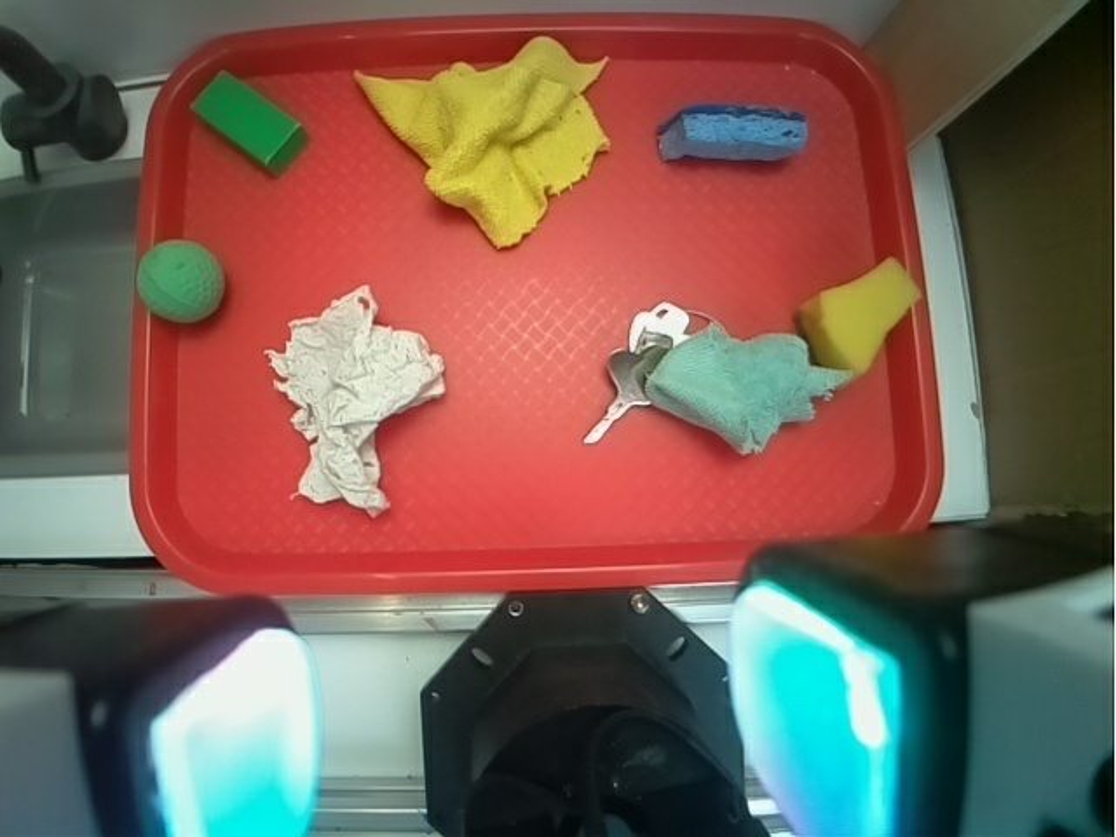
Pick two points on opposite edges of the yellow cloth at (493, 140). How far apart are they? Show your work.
Real size: about 8.8 cm
Opposite edges: (480, 71), (514, 244)
Size in the image = sqrt((514 - 480)^2 + (244 - 71)^2) = 176 px
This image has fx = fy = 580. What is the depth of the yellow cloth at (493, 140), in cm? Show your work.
Depth = focal length * real size / size in the image = 580 * 8.8 / 176 = 29.0 cm
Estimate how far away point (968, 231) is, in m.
0.311
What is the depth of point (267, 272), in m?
0.303
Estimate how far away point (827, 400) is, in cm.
29.9
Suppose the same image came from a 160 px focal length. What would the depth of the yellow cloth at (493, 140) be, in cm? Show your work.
Depth = focal length * real size / size in the image = 160 * 8.8 / 176 = 8.0 cm
